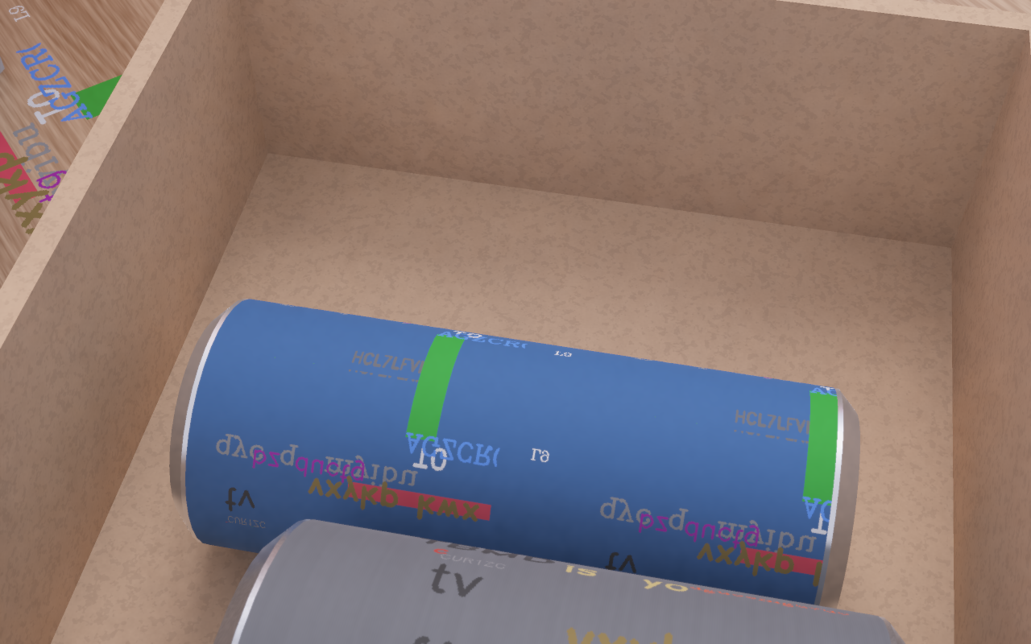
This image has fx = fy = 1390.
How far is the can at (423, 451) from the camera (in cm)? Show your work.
True size ≈ 13.3 cm
Opposite edges: (174, 413), (854, 517)
Size in pixels = √((854 - 174)² + (517 - 413)²) = 688 px
Depth = focal length · true size / size in pixels = 1390 · 13.3 / 688 = 26.9 cm
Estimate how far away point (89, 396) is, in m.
0.296
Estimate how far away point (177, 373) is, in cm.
34.1
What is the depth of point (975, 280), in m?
0.330
